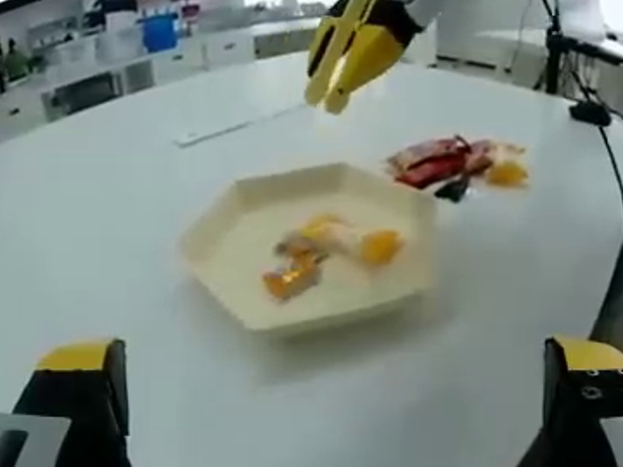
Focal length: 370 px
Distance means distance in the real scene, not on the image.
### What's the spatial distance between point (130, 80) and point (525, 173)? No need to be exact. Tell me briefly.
300 cm

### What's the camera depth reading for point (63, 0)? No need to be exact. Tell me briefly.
It's about 460 cm away.

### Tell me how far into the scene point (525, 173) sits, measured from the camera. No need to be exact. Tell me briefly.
Approximately 37 cm.

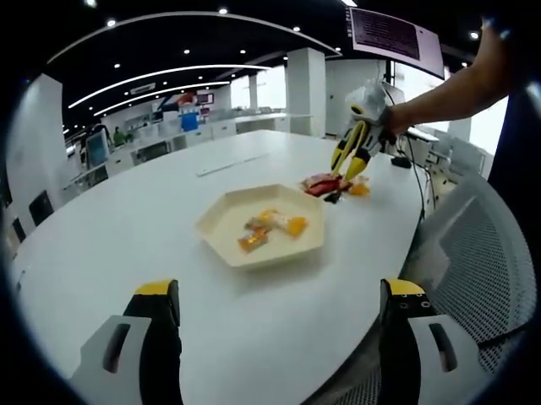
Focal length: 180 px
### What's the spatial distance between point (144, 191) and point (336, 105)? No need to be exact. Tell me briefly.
520 cm

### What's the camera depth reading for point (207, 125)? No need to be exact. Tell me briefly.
It's about 227 cm away.

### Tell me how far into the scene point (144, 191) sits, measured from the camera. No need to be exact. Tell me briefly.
Approximately 47 cm.

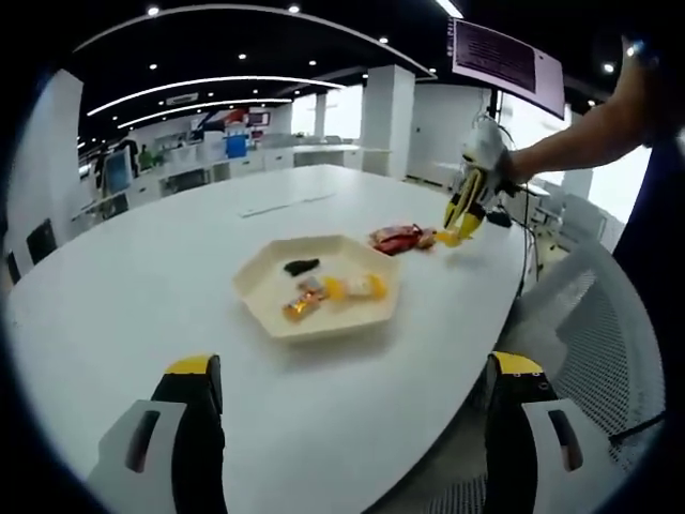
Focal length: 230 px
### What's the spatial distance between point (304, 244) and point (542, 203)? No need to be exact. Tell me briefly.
415 cm

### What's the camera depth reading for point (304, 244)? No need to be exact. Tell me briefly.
It's about 36 cm away.

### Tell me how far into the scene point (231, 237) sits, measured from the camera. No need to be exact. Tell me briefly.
Approximately 42 cm.

